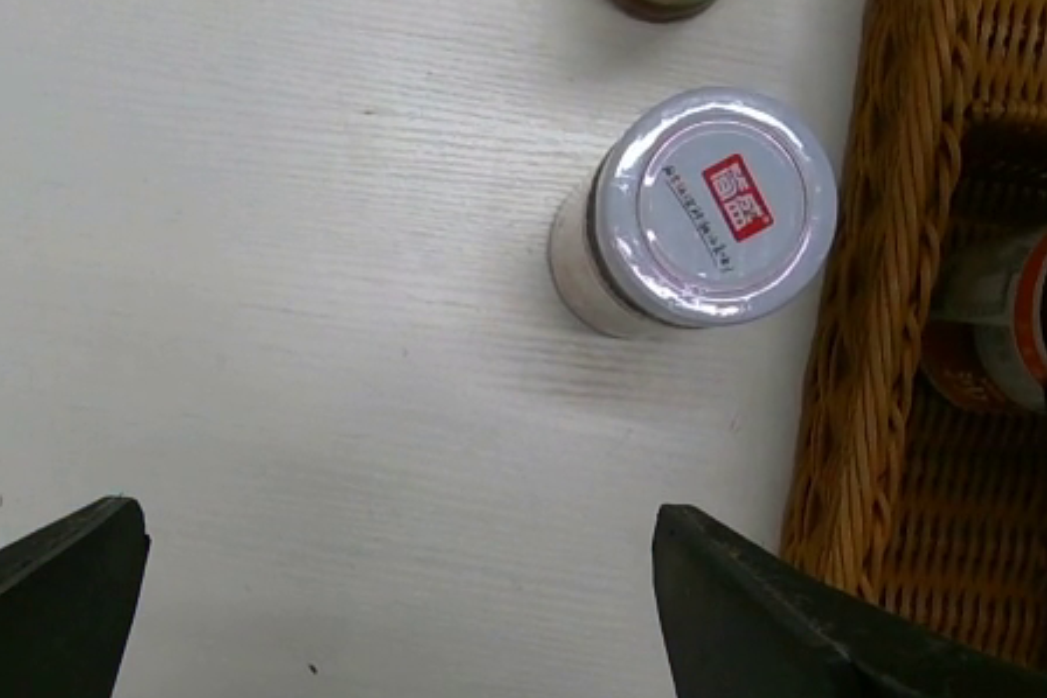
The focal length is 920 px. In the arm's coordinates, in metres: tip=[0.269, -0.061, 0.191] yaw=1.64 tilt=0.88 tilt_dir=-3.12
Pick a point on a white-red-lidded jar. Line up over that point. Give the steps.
White-red-lidded jar: pixel (702, 225)
Going straight down, the gripper lands at: (386, 462)
Gap right in the picture: about 0.080 m
Gap up in the picture: about 0.067 m
Picture right, in the arm's axes = (cos(yaw), sin(yaw)) = (cos(1.64), sin(1.64)) = (-0.069, 0.998)
Picture up, in the arm's axes = (-sin(yaw), cos(yaw)) = (-0.998, -0.069)
Move = gap right * picture right + gap up * picture up = 0.080 * (-0.069, 0.998) + 0.067 * (-0.998, -0.069) = (-0.072, 0.075) m
Goal = tip + move = (0.269, -0.061) + (-0.072, 0.075) = (0.197, 0.014) m
Length of the move = sqrt((-0.072)^2 + 0.075^2) = 0.104 m
Already lined up (within 0.02 m)? 0.104 >= 0.02, so no
